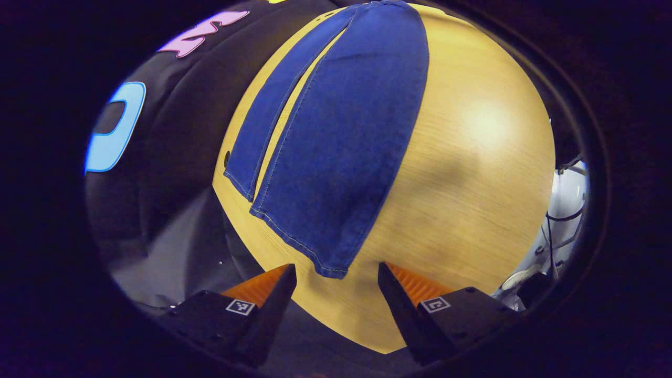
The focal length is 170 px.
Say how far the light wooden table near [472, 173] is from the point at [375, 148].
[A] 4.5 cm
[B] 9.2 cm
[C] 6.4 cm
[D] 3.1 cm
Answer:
B
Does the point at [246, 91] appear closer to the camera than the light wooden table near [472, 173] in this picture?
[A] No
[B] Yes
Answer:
A
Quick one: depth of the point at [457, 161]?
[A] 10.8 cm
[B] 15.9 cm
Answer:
A
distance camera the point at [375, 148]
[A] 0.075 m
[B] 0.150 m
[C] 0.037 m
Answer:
B
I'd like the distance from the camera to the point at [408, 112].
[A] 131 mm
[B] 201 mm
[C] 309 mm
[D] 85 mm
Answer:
A
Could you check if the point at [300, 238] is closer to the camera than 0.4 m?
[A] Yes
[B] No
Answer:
A
